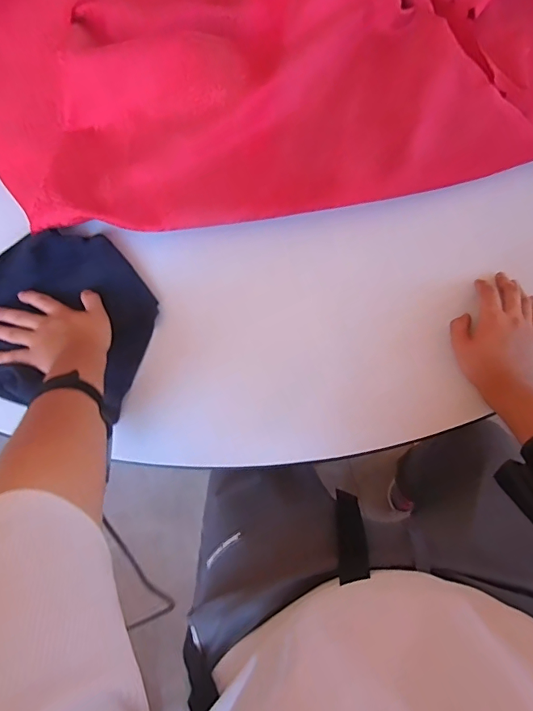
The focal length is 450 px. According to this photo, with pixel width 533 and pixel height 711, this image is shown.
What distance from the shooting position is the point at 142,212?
0.58 m

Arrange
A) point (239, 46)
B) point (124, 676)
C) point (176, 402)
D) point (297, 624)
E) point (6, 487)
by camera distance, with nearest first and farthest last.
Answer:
point (124, 676)
point (6, 487)
point (297, 624)
point (176, 402)
point (239, 46)

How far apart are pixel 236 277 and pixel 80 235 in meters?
0.22

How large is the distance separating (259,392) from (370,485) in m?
0.78

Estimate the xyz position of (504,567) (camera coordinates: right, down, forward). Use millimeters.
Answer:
(255, 222, 496)

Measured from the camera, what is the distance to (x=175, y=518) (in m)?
1.25

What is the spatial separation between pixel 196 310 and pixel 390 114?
37.7 centimetres

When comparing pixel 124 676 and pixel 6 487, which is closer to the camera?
pixel 124 676

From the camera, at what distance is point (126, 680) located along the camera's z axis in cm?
22.3

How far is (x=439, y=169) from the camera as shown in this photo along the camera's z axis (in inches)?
23.64

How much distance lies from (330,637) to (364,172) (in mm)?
536

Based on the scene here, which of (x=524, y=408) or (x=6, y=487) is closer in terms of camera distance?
(x=6, y=487)

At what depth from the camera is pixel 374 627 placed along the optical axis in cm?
34.1

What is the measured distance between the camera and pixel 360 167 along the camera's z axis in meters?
0.60

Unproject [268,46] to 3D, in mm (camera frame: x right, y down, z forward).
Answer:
(3, -460, 624)

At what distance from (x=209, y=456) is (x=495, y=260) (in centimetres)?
79.4

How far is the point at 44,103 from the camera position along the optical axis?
0.65 meters

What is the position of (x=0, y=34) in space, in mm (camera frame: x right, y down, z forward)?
(-421, -510, 678)

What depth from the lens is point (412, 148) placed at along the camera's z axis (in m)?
0.59

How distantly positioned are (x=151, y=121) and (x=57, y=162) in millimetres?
140

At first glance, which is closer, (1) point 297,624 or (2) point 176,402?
(1) point 297,624

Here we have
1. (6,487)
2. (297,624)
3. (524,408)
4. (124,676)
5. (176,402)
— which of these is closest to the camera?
(124,676)

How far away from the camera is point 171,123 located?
60.2cm
